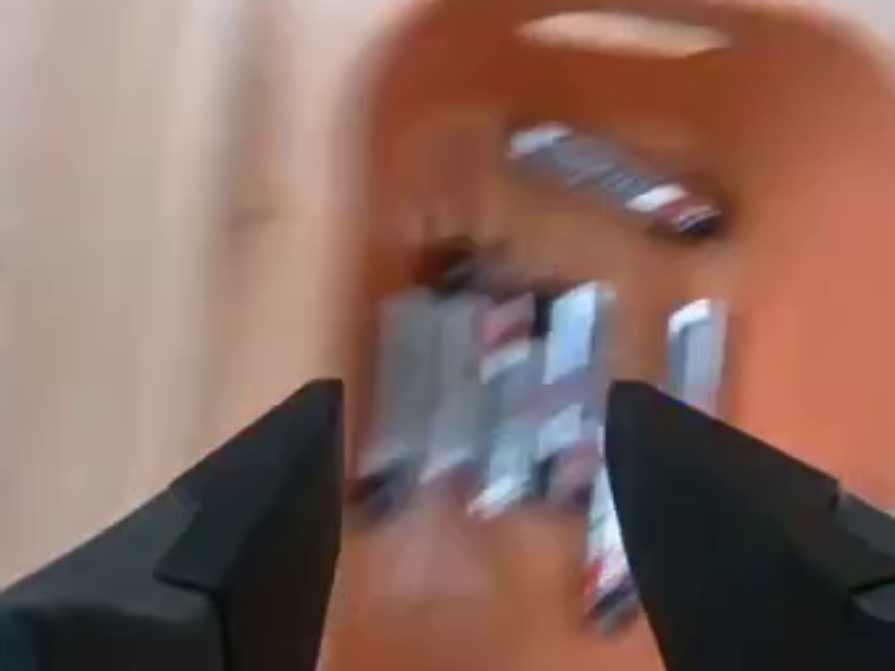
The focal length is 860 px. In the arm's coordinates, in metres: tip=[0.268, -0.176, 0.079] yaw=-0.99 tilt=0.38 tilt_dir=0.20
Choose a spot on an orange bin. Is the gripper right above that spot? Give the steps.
Orange bin: pixel (827, 269)
Where the gripper would land: (401, 362)
Offset right in the image ≈ 0.085 m
Offset up in the image ≈ 0.021 m
Image right, in the arm's axes = (cos(yaw), sin(yaw)) = (cos(-0.99), sin(-0.99)) = (0.549, -0.836)
Image up, in the arm's axes = (-sin(yaw), cos(yaw)) = (0.836, 0.549)
Move = offset right · image right + offset up · image up = 0.085 · (0.549, -0.836) + 0.021 · (0.836, 0.549) = (0.064, -0.060) m
New position = tip + move = (0.268, -0.176) + (0.064, -0.060) = (0.332, -0.236) m
Distance to move = √(0.064² + (-0.060)²) = 0.088 m
Lined up (within 0.02 m)? 0.088 ≥ 0.02, so no
